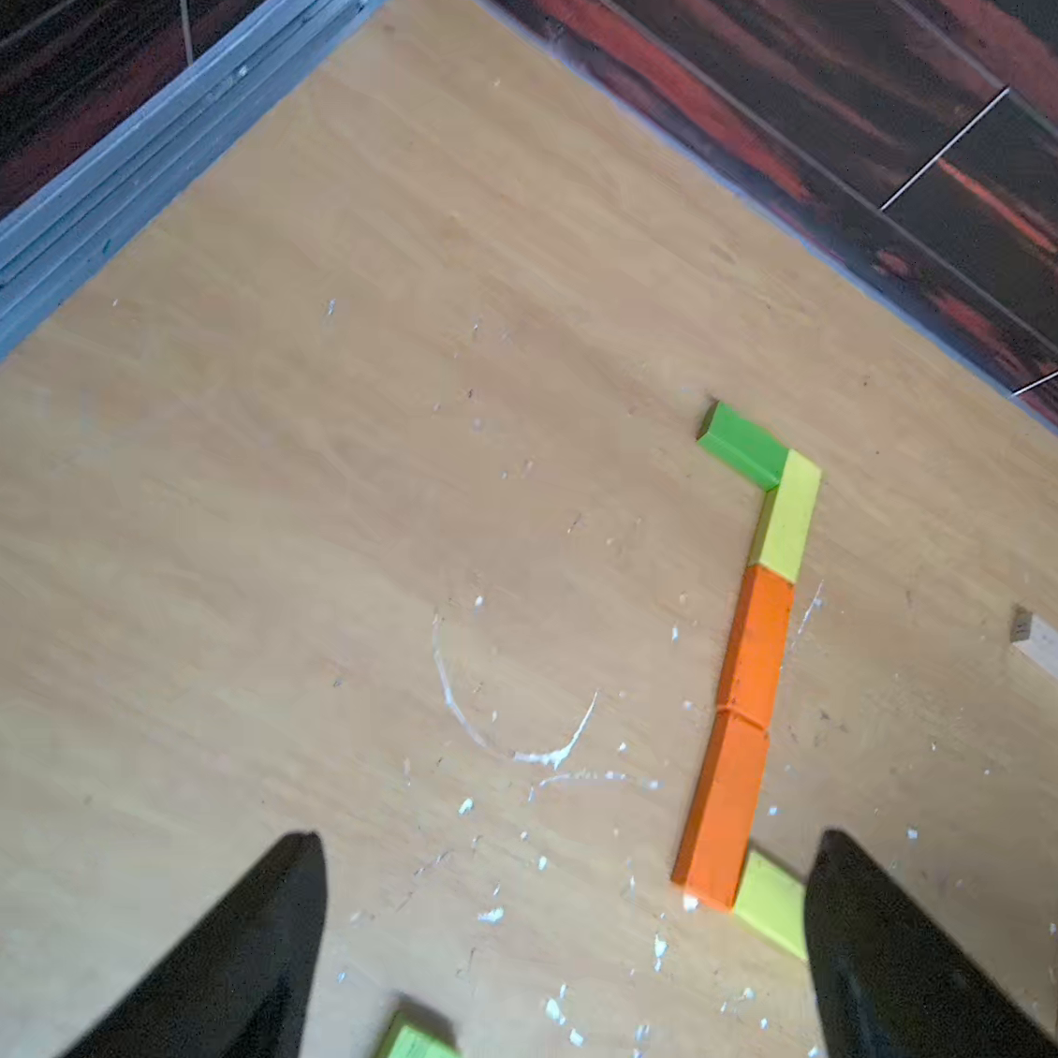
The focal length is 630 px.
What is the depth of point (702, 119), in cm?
50.1
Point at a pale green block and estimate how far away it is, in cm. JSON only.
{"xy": [783, 530], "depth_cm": 41.4}
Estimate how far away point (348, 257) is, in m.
0.377
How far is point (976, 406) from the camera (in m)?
0.560
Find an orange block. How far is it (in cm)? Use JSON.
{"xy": [713, 845], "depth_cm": 32.8}
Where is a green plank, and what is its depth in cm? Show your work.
Location: (745, 448)
Endpoints: (706, 418), (782, 473)
Size in pixels = sqrt((782 - 706)^2 + (473 - 418)^2) = 94 px
Real size: about 6.3 cm
Distance = focal length * real size / size in pixels = 630 * 6.3 / 94 = 42.2 cm
